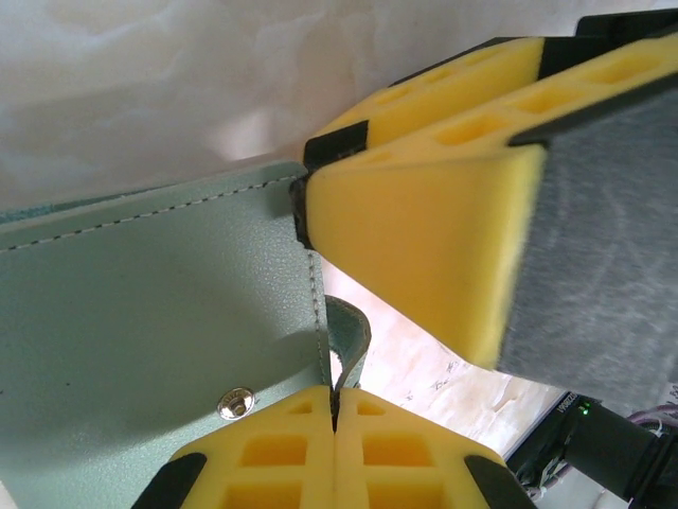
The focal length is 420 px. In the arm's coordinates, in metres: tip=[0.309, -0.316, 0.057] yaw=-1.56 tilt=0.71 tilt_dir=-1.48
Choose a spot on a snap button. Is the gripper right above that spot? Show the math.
Snap button: at (235, 402)
Where the gripper would land: (283, 366)
Gap right in the image ≈ -0.013 m
Gap up in the image ≈ -0.007 m
Image right, in the arm's axes = (cos(yaw), sin(yaw)) = (cos(-1.56), sin(-1.56)) = (0.011, -1.000)
Image up, in the arm's axes = (-sin(yaw), cos(yaw)) = (1.000, 0.011)
Move = gap right * image right + gap up * image up = -0.013 * (0.011, -1.000) + (-0.007) * (1.000, 0.011) = (-0.007, 0.013) m
New position = tip + move = (0.309, -0.316) + (-0.007, 0.013) = (0.302, -0.303) m
Distance to move = sqrt((-0.007)^2 + 0.013^2) = 0.015 m
Lined up (within 0.02 m)? 0.015 < 0.02, so yes
